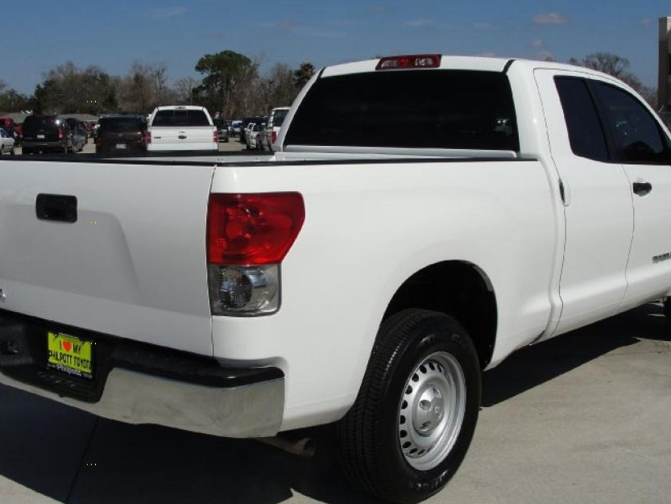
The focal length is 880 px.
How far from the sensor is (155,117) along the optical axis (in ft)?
86.8

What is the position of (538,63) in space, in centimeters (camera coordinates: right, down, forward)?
(118, -110, 508)

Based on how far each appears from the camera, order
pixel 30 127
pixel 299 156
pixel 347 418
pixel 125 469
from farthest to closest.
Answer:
pixel 30 127, pixel 299 156, pixel 125 469, pixel 347 418

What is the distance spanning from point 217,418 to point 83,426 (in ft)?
7.33

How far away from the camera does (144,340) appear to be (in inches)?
135

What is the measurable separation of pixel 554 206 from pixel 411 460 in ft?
5.17

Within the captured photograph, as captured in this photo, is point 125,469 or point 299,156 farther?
point 299,156

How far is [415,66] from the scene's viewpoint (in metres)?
5.32

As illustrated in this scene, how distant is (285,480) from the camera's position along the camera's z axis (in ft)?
14.3

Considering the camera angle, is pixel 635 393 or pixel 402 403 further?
pixel 635 393

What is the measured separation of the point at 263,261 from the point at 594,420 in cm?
287

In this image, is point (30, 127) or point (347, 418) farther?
point (30, 127)

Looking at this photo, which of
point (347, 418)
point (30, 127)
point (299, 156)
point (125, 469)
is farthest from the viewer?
point (30, 127)

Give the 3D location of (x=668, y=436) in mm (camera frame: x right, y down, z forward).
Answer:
(1867, 1035, 4911)

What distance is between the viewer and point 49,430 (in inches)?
199

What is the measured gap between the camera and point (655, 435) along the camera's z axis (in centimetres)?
494

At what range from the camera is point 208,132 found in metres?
25.7

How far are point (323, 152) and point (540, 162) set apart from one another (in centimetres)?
147

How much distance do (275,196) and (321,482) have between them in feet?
5.77

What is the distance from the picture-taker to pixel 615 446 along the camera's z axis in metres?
4.77

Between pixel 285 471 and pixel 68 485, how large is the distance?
106 centimetres

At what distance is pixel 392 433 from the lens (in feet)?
12.2

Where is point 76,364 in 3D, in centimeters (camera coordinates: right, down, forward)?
(-109, 47, 368)
